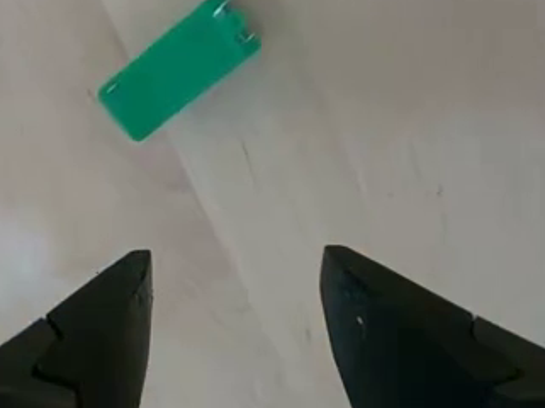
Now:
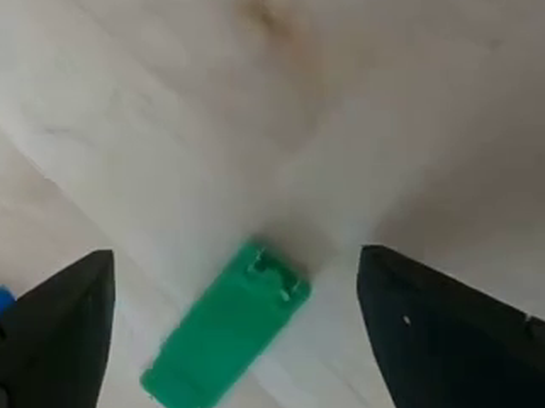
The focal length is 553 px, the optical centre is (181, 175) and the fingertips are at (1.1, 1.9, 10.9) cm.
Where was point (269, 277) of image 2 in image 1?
[231, 18]
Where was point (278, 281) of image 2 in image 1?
[238, 24]
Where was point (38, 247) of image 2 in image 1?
out of view
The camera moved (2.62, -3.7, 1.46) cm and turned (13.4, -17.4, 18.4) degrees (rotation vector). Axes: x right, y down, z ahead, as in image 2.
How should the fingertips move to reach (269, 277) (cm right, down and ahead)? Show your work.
Same point in image 1: (231, 18)
Lens distortion: small
Corrected for the turn = (231, 18) rotated by (-13.4, 17.4, -18.4) degrees = (368, 109)
Disparity in y = 109 - 277 = -168 px
Pixels from centre = 109 - 175 = -66 px
Depth = (focal length × move down - pixels from centre × move ahead) / disparity = (553 × (-3.7) - (-66) × 1.46) / (-168) = (-2046.1 - (-96.36)) / (-168) = -1949.74 / (-168) = 11.6 cm
Right of the camera = (x - centre x) × depth / focal length = (269 - 181) × 11.6 / 553 = 1.8 cm
Down from the camera = (y - centre y) × depth / focal length = (277 - 175) × 11.6 / 553 = 2.1 cm
Offset = (right, down, depth) - fingertips = (1.8, 2.1, 11.6) - (1.1, 1.9, 10.9) = (0.7, 0.2, 0.7) cm
If I closed now, would that point be between the fingertips? maybe
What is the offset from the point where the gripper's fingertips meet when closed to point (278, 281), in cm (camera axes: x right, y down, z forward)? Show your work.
Same point in image 1: (238, 24)
Lens distortion: small
Corrected for the turn = (238, 24) rotated by (-13.4, 17.4, -18.4) degrees = (377, 112)
Disparity in y = 112 - 281 = -169 px
Pixels from centre = 112 - 175 = -63 px
Depth = (focal length × move down - pixels from centre × move ahead) / disparity = (553 × (-3.7) - (-63) × 1.46) / (-169) = (-2046.1 - (-91.98)) / (-169) = -1954.12 / (-169) = 11.6 cm
Right of the camera = (x - centre x) × depth / focal length = (278 - 181) × 11.6 / 553 = 2.0 cm
Down from the camera = (y - centre y) × depth / focal length = (281 - 175) × 11.6 / 553 = 2.2 cm
Offset = (right, down, depth) - fingertips = (2.0, 2.2, 11.6) - (1.1, 1.9, 10.9) = (0.9, 0.3, 0.7) cm
If I closed now, would that point be between the fingertips? maybe
